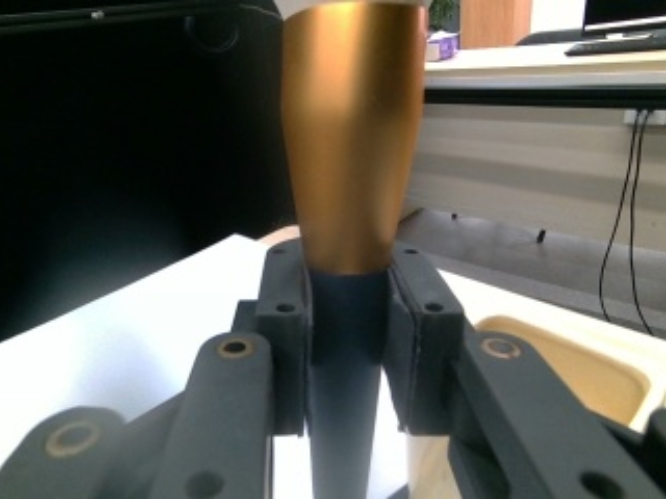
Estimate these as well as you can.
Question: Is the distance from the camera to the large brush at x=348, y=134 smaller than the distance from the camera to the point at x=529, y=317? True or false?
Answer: True.

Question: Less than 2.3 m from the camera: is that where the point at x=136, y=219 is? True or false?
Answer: True.

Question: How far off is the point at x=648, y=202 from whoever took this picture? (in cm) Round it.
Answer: Close to 123 cm.

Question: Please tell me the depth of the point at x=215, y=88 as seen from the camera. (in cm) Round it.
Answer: Looks like 138 cm.

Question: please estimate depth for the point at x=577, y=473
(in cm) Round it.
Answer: 5 cm.

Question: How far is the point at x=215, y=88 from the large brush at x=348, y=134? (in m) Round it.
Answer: They're about 1.44 m apart.

